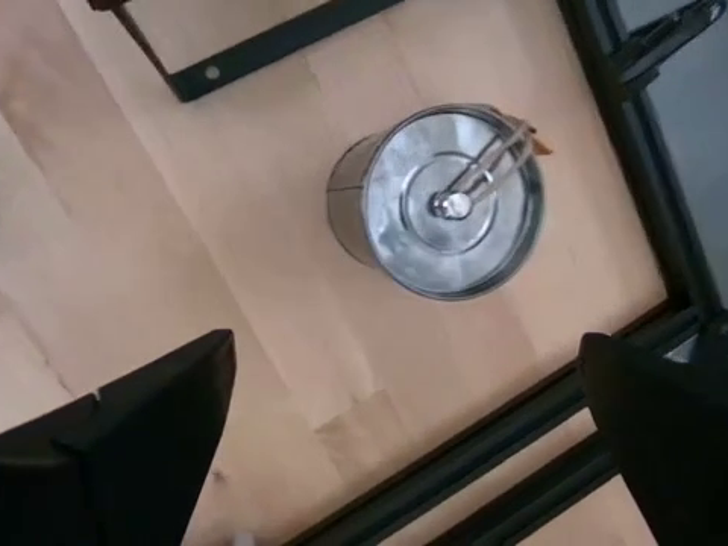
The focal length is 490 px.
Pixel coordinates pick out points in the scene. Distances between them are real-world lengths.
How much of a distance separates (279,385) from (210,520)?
0.086 meters

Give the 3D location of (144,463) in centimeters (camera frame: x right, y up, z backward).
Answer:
(-3.2, -2.8, -7.1)

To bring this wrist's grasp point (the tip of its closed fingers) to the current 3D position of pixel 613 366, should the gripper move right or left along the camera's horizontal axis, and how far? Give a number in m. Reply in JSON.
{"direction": "right", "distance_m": 0.037}

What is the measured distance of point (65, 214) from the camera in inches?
9.50

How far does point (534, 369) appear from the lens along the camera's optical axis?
0.314m

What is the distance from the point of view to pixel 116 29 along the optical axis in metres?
0.236

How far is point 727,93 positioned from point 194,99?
32.9cm

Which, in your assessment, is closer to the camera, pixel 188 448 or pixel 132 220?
pixel 188 448

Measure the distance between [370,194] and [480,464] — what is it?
192mm

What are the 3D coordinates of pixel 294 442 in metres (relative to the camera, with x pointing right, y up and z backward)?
(-0.040, -0.098, -0.284)

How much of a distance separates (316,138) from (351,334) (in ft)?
0.362

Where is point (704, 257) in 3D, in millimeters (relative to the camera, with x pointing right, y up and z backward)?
(216, 10, -309)

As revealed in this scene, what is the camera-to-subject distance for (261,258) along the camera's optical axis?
267 millimetres

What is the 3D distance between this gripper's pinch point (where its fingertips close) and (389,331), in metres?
0.180

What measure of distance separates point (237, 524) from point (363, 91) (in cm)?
25.3

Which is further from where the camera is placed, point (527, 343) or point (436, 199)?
point (527, 343)

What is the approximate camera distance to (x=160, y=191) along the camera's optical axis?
0.821 ft

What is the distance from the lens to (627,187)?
0.311 m

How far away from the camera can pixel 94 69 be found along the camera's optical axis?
9.30 inches

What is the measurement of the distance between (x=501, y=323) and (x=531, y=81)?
146 millimetres

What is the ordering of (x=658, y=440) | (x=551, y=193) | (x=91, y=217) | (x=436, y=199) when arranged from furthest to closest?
(x=551, y=193)
(x=91, y=217)
(x=436, y=199)
(x=658, y=440)

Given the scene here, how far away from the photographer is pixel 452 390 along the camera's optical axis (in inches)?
11.93

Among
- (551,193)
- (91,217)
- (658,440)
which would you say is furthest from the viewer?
(551,193)

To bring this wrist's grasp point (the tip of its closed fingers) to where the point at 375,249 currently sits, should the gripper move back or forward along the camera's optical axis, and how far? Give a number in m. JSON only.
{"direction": "forward", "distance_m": 0.081}

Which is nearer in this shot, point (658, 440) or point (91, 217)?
point (658, 440)

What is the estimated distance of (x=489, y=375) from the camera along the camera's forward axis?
1.006 feet

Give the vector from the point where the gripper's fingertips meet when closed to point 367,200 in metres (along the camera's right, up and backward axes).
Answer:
(-0.010, 0.046, -0.076)
